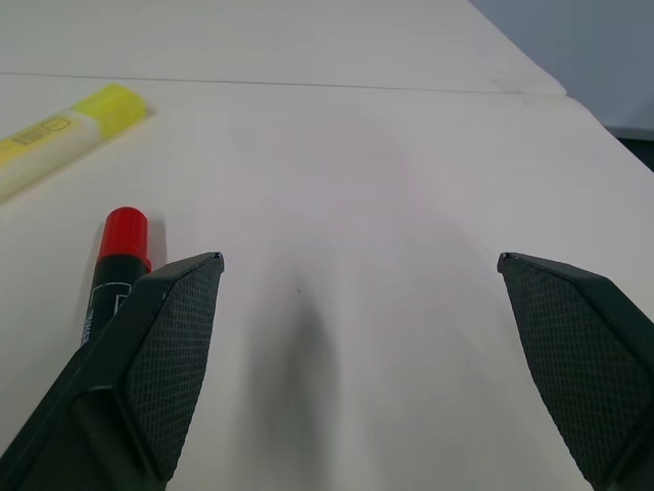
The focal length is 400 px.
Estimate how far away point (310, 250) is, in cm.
17.9
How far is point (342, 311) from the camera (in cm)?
15.7
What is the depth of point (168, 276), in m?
0.07
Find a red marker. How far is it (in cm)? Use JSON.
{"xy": [124, 263], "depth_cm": 14.6}
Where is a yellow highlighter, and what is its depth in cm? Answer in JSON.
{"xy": [33, 152], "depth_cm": 18.7}
